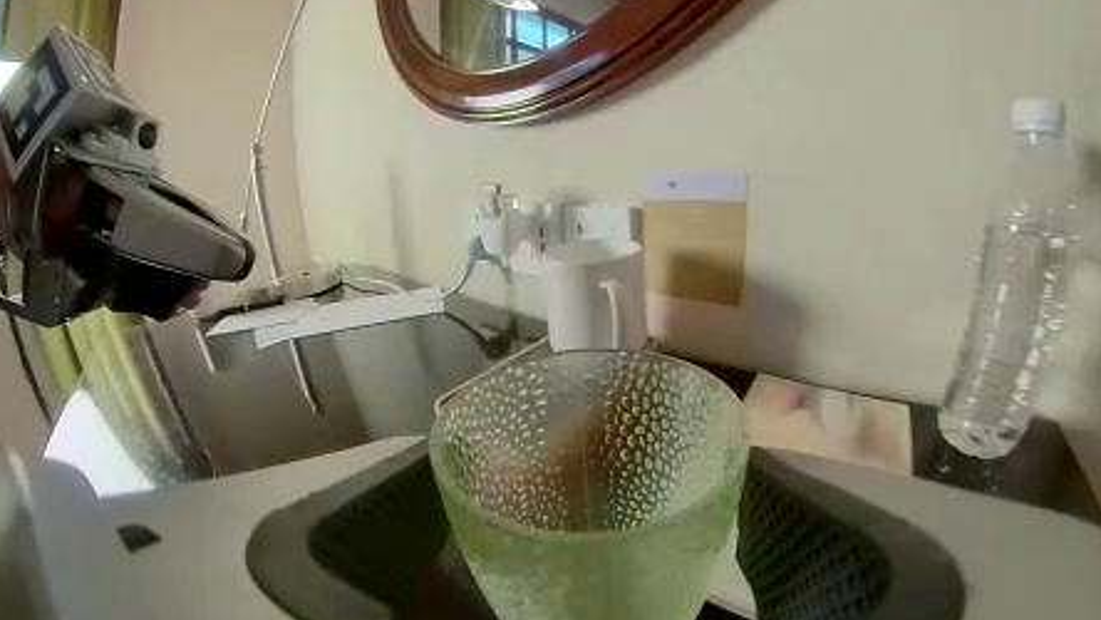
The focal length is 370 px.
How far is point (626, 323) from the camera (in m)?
0.283
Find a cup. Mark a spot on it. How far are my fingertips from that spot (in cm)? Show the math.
Where the fingertips would meet: at (572, 433), depth ≈ 10.7 cm
Cup: at (596, 298), depth ≈ 27.7 cm
Ahead = object depth - fingertip depth = 27.7 - 10.7 = 17.0 cm
Right of the fingertips ≈ 0.8 cm
Down from the fingertips ≈ -2.2 cm
Total distance = √(ahead² + right² + down²) = √(17.0² + 0.8² + (-2.2)²) = 17.2 cm
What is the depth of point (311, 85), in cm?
88.6
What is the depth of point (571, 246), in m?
0.336
